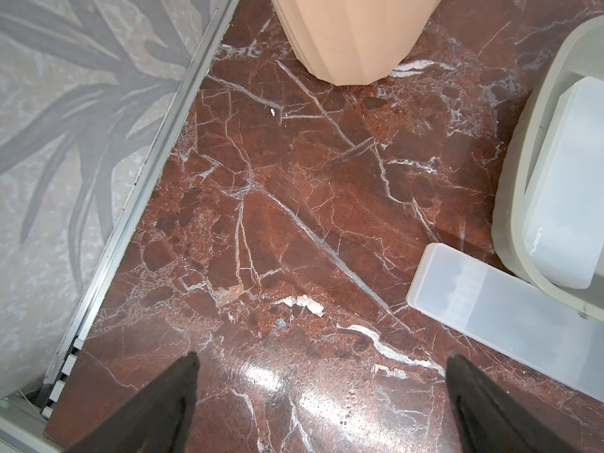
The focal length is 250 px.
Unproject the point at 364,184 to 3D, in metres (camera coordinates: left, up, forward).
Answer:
(-0.072, 0.045, 0.285)

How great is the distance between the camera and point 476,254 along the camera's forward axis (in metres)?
0.263

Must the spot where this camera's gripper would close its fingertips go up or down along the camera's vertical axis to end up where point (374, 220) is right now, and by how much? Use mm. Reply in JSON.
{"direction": "up", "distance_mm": 57}

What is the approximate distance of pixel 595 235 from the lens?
0.736 ft

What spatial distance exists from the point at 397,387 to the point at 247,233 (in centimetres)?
22.4

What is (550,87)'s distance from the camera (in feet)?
0.694

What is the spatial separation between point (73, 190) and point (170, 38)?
214mm

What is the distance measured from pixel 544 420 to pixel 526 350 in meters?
0.078

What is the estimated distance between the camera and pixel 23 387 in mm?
337

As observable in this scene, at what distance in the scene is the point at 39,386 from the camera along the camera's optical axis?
35.3 centimetres

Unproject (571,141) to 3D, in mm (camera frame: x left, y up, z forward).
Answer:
(-274, 81, 239)

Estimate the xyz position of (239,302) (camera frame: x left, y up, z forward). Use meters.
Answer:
(0.068, -0.079, 0.288)

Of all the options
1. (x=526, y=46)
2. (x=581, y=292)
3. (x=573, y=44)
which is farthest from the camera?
(x=526, y=46)

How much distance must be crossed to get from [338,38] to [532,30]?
0.259m

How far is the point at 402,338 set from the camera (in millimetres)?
263

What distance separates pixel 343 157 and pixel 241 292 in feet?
0.607

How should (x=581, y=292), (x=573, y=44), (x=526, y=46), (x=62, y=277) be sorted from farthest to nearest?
(x=62, y=277) > (x=526, y=46) > (x=581, y=292) > (x=573, y=44)

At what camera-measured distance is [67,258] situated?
0.328 meters

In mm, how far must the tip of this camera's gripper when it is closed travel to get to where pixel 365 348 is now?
195

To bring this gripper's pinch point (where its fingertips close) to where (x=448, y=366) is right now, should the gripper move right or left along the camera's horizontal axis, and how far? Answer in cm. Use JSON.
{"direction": "right", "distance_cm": 4.7}

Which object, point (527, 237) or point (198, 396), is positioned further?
point (198, 396)

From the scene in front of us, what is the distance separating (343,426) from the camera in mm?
260

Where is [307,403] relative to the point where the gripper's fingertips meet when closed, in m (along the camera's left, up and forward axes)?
(0.000, -0.123, 0.172)

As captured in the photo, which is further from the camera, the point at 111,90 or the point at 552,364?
the point at 111,90

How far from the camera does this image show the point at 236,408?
27.5 cm

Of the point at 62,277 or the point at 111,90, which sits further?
the point at 62,277

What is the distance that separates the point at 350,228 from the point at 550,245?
0.193m
